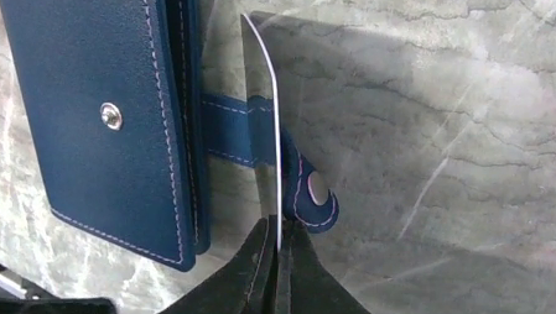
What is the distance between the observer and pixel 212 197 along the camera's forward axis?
186mm

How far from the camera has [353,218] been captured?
0.159 m

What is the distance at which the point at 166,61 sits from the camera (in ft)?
0.479

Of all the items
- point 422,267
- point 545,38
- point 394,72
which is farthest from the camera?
point 422,267

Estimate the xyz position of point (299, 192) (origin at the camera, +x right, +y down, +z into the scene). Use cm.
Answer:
(0.6, 1.0, 15.1)

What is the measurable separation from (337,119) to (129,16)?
62 millimetres

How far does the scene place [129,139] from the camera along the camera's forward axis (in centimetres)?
16.6

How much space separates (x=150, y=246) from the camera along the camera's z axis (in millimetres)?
184

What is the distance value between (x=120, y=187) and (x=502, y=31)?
125mm

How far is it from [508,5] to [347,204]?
0.072 meters

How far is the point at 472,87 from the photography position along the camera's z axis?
0.123 m

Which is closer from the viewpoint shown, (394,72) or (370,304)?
(394,72)

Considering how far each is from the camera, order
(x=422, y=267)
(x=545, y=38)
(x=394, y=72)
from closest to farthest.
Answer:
(x=545, y=38)
(x=394, y=72)
(x=422, y=267)

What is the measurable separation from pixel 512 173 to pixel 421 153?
2.3 centimetres

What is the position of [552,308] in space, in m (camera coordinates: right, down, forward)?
(0.072, 0.040, 0.136)

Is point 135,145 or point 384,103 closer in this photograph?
point 384,103

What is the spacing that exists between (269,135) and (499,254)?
0.072m

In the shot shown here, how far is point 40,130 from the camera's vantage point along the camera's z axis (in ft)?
0.628

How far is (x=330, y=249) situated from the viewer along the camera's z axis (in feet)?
0.558

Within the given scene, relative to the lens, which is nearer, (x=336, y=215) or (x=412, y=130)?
(x=412, y=130)

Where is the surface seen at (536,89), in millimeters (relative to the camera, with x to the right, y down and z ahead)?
(57, -15, 115)

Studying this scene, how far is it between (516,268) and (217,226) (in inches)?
4.00

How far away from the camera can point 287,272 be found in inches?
3.94
